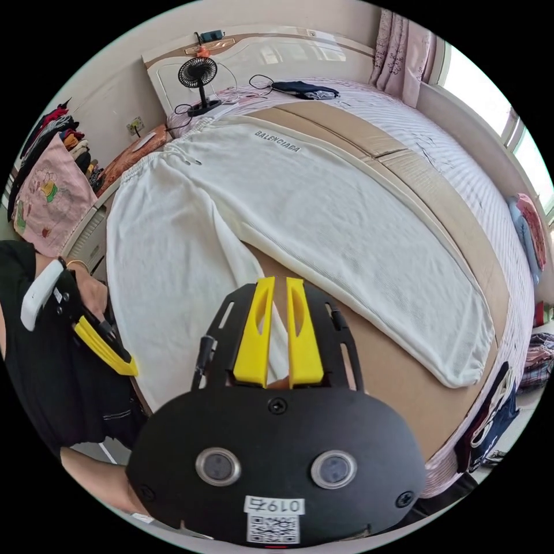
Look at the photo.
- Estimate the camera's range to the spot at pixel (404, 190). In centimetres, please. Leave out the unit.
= 32.1
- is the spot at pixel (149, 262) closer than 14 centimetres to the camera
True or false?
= False.
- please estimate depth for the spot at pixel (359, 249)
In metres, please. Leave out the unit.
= 0.270
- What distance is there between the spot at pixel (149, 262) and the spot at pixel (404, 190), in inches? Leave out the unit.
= 25.9
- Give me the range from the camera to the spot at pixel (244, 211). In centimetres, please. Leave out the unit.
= 27.2
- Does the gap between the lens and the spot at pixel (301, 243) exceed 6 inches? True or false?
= True.
